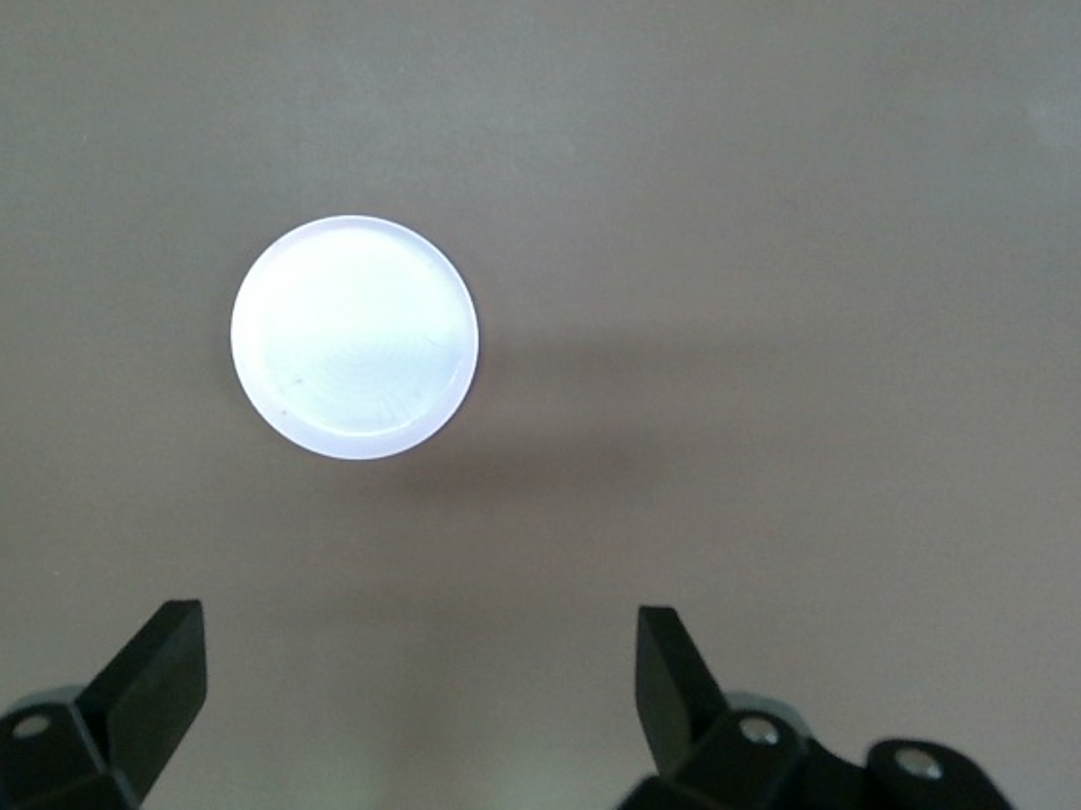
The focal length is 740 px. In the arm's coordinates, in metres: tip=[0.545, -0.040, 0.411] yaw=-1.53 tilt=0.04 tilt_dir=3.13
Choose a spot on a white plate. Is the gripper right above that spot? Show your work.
White plate: at (353, 332)
Going straight down, the gripper lands at: (457, 353)
Error right in the image ≈ -0.078 m
Error up in the image ≈ 0.016 m
Image right, in the arm's axes = (cos(yaw), sin(yaw)) = (cos(-1.53), sin(-1.53)) = (0.041, -0.999)
Image up, in the arm's axes = (-sin(yaw), cos(yaw)) = (0.999, 0.041)
Move = error right × image right + error up × image up = -0.078 × (0.041, -0.999) + 0.016 × (0.999, 0.041) = (0.013, 0.079) m
Target = tip + move = (0.545, -0.040) + (0.013, 0.079) = (0.558, 0.039) m
Length of the move = √(0.013² + 0.079²) = 0.080 m
Lined up (within 0.02 m)? 0.080 ≥ 0.02, so no
